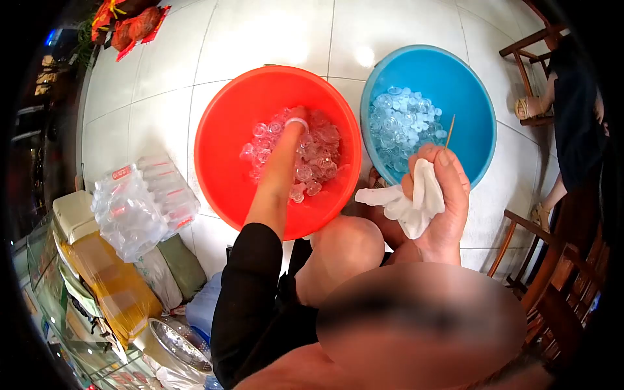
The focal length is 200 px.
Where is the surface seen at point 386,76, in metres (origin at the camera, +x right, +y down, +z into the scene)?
(0.224, -0.352, 0.482)

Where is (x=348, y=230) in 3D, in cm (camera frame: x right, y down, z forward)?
(6.0, 5.5, 30.9)

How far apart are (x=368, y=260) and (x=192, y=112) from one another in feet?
2.827

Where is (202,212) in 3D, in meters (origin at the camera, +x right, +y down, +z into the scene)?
(-0.482, 0.075, 0.796)

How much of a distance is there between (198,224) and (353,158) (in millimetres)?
795

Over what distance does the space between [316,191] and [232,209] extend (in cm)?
25.1

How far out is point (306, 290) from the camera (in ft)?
1.173

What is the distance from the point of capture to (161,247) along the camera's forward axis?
2.319 feet

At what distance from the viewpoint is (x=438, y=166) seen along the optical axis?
13.5cm

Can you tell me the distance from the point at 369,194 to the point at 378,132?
0.406 metres

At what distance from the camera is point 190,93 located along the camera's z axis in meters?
0.670

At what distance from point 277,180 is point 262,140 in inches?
11.67

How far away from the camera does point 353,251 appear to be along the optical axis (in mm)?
291

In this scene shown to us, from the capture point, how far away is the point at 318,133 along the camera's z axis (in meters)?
0.551

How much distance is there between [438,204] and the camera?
0.138m

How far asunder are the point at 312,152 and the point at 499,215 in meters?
0.898

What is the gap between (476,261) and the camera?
0.661 meters

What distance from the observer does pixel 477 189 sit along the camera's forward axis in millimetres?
615
